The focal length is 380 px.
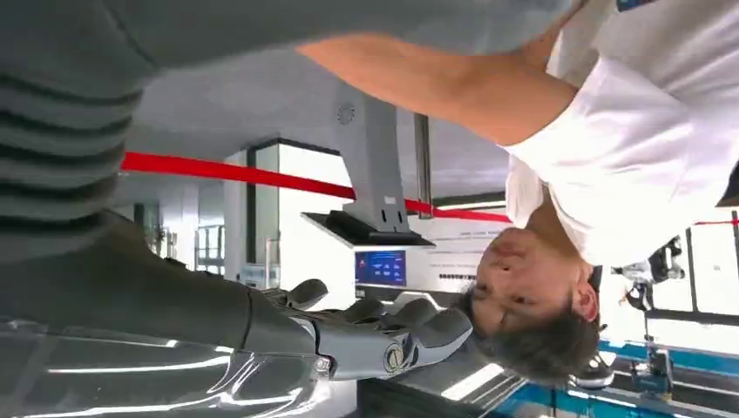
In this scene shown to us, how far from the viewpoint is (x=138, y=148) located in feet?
11.966

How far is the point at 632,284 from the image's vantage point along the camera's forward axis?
3596mm

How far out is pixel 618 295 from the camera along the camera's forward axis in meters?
3.667
